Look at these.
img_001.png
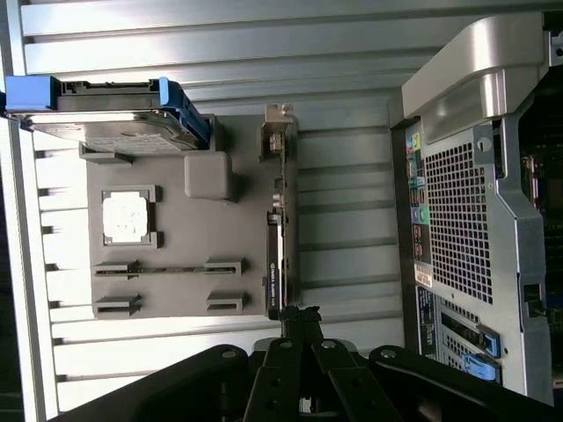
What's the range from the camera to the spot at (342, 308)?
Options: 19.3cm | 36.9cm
36.9cm
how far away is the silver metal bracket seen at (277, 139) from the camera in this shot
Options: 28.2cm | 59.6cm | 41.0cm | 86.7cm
28.2cm
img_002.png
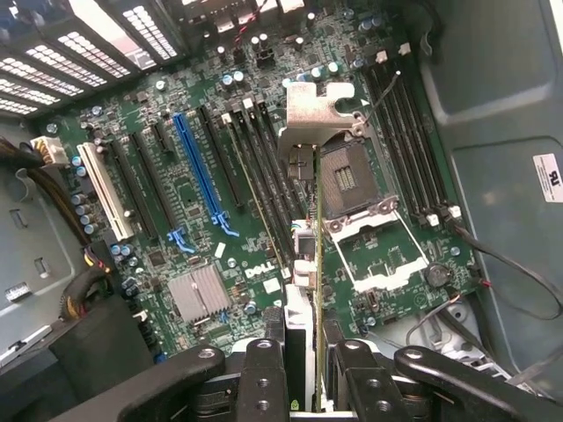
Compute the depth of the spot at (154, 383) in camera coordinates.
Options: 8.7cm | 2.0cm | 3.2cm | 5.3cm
8.7cm
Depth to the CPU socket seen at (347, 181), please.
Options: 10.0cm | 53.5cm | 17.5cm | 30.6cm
30.6cm
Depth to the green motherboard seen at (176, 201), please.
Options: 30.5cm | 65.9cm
30.5cm
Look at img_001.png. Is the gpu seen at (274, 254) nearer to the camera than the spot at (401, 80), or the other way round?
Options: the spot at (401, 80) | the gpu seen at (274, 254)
the gpu seen at (274, 254)
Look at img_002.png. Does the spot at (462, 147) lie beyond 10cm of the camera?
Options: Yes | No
Yes
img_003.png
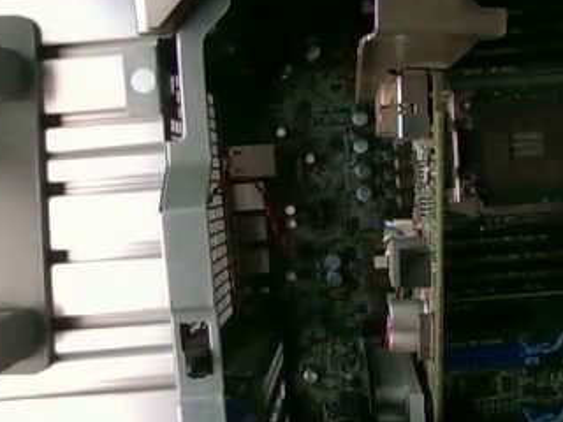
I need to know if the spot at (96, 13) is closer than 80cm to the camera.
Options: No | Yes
Yes
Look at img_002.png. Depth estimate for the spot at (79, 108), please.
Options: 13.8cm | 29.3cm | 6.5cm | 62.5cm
29.3cm
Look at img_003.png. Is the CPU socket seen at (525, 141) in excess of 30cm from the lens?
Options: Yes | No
Yes
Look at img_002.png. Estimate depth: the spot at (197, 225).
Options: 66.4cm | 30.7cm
30.7cm
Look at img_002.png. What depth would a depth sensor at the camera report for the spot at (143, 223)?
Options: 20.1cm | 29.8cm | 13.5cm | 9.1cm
29.8cm
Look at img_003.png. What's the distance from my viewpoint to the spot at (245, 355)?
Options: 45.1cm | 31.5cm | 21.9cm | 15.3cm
31.5cm
